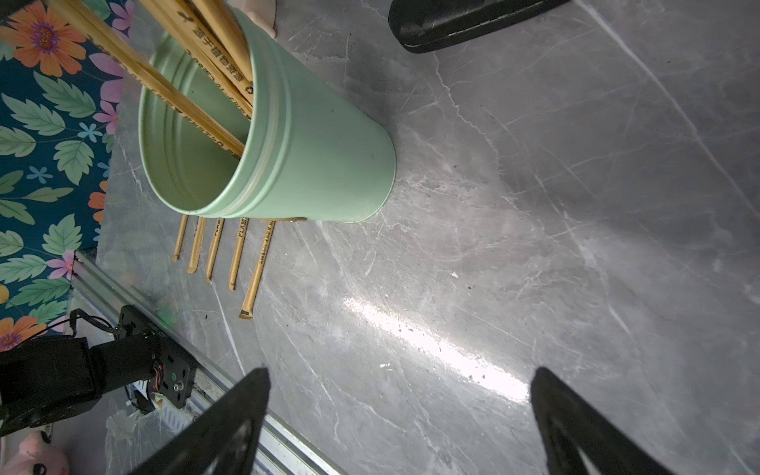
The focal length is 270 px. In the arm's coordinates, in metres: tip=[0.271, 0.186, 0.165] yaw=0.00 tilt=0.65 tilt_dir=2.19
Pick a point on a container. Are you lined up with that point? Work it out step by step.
Container: pixel (315, 169)
Spot straight below the gripper: (463, 302)
Offset right in the picture ≈ -0.068 m
Offset up in the picture ≈ 0.089 m
Picture right, in the arm's axes = (cos(yaw), sin(yaw)) = (cos(0.00), sin(0.00)) = (1.000, 0.000)
Picture up, in the arm's axes = (-sin(yaw), cos(yaw)) = (0.000, 1.000)
Move = offset right × picture right + offset up × picture up = -0.068 × (1.000, 0.000) + 0.089 × (0.000, 1.000) = (-0.068, 0.089) m
New position = tip + move = (0.271, 0.186) + (-0.068, 0.089) = (0.203, 0.275) m
Length of the move = √((-0.068)² + 0.089²) = 0.112 m
Lined up (within 0.02 m)? 0.112 ≥ 0.02, so no
